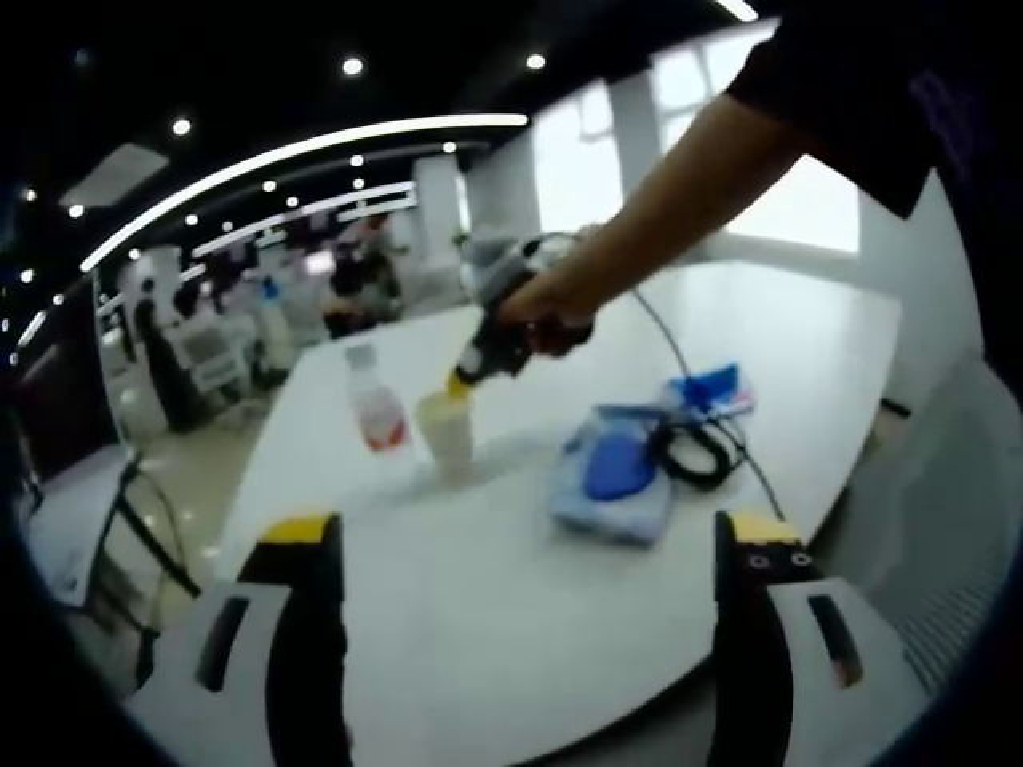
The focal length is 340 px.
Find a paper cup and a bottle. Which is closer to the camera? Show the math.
Paper cup: pixel (441, 416), depth ≈ 35.9 cm
Bottle: pixel (378, 408), depth ≈ 32.0 cm
Comparison: 32.0 < 35.9
Answer: bottle
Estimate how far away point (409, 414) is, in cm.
52.7
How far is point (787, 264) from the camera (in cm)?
180.0
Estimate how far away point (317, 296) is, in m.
2.160
